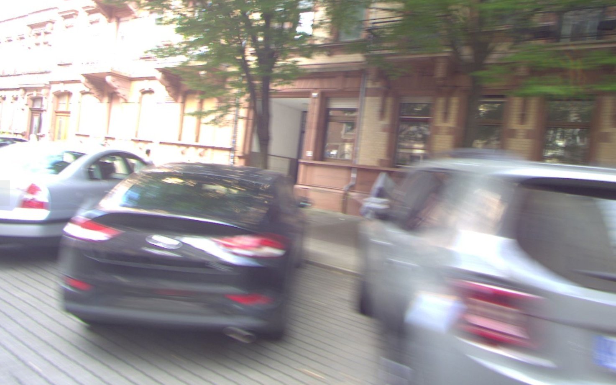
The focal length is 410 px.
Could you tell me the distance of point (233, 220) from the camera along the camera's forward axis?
3.07 metres

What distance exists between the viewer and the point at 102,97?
22027 mm

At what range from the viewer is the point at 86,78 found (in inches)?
841

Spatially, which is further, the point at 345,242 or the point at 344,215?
the point at 344,215

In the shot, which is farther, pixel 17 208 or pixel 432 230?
pixel 17 208

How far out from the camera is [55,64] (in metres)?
25.3

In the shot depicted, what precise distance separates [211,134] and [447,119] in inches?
387

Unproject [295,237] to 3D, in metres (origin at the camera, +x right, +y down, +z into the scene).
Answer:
(-0.10, 0.37, 3.61)

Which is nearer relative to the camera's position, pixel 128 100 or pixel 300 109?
pixel 300 109

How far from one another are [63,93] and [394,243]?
90.1 ft

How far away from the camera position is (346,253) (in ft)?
24.0

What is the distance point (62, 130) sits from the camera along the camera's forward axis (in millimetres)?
25230

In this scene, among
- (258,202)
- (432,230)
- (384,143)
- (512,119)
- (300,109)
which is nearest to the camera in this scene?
(432,230)

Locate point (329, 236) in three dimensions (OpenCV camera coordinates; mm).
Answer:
(480, 912, 8949)

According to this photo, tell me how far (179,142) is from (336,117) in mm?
7613

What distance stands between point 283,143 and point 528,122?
10.1 meters

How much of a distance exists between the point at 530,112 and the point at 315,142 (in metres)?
6.67

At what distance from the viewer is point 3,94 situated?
29747 mm

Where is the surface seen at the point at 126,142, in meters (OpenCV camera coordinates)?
(-8.68, -2.32, 20.71)

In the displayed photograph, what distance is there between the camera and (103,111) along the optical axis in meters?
22.0

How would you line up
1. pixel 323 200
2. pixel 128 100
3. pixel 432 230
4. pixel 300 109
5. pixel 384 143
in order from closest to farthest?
1. pixel 432 230
2. pixel 384 143
3. pixel 323 200
4. pixel 300 109
5. pixel 128 100

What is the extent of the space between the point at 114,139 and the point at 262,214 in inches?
804

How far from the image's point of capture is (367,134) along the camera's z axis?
12.5 m
